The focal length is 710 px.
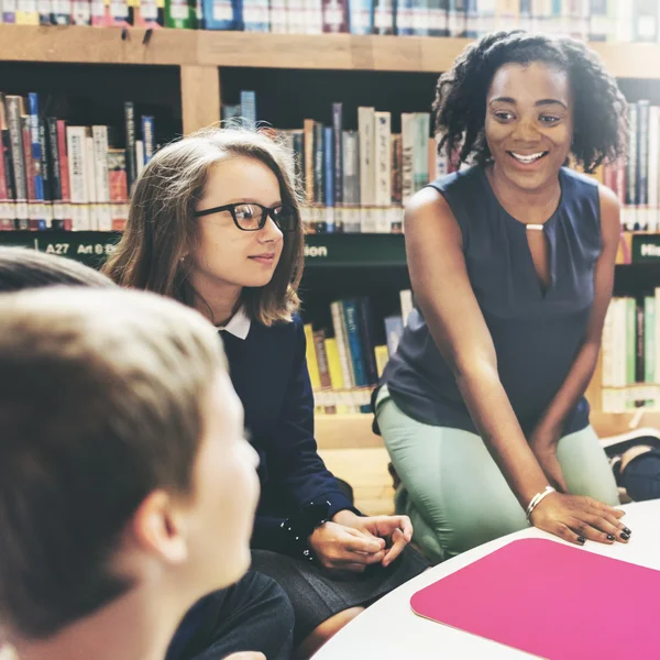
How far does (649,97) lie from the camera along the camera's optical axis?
227cm

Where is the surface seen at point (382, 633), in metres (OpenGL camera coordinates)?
(0.05, -0.30, -0.70)

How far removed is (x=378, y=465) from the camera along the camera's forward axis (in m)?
2.31

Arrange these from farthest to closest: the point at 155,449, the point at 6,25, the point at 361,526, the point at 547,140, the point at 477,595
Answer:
the point at 6,25, the point at 547,140, the point at 361,526, the point at 477,595, the point at 155,449

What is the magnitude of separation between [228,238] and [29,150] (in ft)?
3.28

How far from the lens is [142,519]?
15.0 inches

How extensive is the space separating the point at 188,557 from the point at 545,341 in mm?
1303

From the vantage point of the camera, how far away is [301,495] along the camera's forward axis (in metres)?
1.29

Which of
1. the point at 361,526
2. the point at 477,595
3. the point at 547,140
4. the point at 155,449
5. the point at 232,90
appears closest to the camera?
the point at 155,449

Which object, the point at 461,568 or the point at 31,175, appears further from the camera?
the point at 31,175

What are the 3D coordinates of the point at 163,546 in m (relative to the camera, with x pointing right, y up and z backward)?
(-0.09, -0.12, -0.39)

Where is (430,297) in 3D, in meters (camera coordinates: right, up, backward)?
(0.21, 0.07, -1.49)

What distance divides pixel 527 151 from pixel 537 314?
0.35 m

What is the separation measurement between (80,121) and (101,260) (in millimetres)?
412

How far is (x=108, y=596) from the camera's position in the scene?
39 centimetres

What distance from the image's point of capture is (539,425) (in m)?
1.56

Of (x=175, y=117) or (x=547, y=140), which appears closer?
(x=547, y=140)

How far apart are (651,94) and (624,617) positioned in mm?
2018

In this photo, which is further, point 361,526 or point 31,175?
point 31,175

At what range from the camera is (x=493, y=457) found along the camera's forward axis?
1358 mm

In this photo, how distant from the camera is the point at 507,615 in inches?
28.3

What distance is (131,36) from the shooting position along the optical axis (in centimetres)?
188

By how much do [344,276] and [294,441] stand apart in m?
1.13
